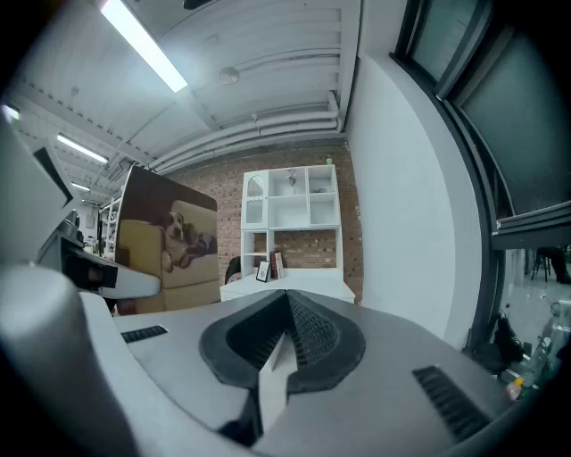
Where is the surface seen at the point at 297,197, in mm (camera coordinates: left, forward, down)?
(-117, 1378, -291)

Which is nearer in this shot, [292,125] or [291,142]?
[292,125]

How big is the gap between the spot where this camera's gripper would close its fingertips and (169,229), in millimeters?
175

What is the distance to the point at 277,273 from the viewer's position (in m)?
1.318

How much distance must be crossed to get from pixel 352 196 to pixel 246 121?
182.0 centimetres

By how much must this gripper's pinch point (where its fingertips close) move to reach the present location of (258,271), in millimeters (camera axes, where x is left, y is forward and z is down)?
(276, 1201, 413)

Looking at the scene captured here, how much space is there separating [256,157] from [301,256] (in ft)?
5.026

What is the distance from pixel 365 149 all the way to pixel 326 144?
2.242 feet

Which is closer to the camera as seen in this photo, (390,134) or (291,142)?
(390,134)

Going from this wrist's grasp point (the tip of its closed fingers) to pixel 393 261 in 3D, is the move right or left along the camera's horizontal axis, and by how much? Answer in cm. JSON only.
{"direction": "right", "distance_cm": 81.9}

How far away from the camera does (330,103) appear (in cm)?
131.9

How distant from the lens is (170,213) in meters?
0.161

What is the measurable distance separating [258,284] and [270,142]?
1.871m

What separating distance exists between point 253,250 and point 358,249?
125.9cm

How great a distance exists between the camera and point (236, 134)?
5.416ft

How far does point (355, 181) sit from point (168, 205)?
1.812 metres

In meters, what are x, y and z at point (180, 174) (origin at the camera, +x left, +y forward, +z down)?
(2.066, 2.155, -1.003)

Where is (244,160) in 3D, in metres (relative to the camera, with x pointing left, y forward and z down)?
(0.643, 1.888, -0.997)

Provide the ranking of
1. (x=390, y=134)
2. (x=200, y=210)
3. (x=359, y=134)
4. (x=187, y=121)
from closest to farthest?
(x=200, y=210) < (x=390, y=134) < (x=359, y=134) < (x=187, y=121)

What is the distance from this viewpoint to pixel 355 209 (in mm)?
1507

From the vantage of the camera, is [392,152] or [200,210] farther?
[392,152]

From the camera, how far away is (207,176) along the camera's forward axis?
6.537 feet

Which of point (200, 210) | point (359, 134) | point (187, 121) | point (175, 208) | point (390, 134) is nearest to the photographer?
point (175, 208)

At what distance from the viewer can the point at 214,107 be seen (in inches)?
52.45

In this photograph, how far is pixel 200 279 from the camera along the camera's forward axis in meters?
0.197

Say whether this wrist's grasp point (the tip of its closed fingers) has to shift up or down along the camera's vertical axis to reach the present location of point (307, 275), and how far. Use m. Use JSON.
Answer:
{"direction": "down", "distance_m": 0.497}

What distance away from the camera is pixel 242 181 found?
6.027 feet
